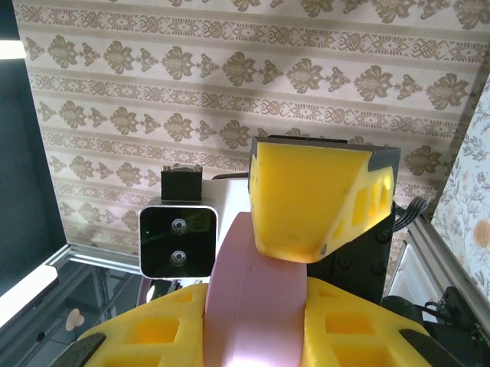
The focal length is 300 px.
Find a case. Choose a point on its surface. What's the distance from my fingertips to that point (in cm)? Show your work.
Where the fingertips would meet: pixel (251, 297), depth ≈ 9.3 cm
Case: pixel (256, 306), depth ≈ 7.6 cm
Forward = object depth - fingertip depth = 7.6 - 9.3 = -1.7 cm
Right of the fingertips ≈ 0.1 cm
Down from the fingertips ≈ -0.4 cm
Total distance = sqrt(forward^2 + right^2 + down^2) = sqrt((-1.7)^2 + 0.1^2 + (-0.4)^2) = 1.7 cm
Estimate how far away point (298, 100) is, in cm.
62.7
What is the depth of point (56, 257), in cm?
86.6
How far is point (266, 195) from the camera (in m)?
0.083
